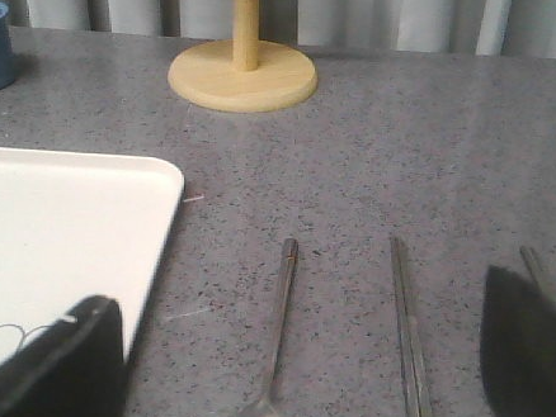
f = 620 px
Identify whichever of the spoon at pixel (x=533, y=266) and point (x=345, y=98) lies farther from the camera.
point (x=345, y=98)
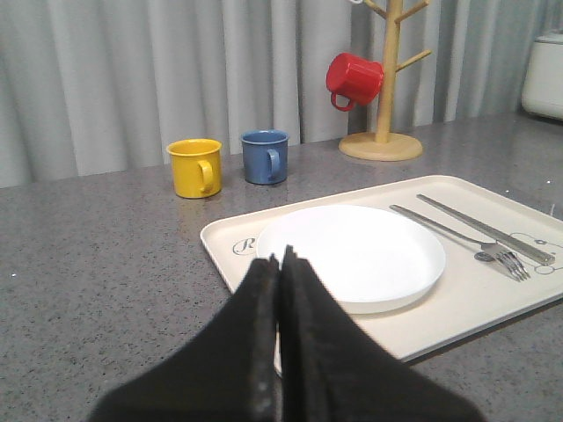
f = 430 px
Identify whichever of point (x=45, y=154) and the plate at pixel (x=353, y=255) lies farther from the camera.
point (x=45, y=154)
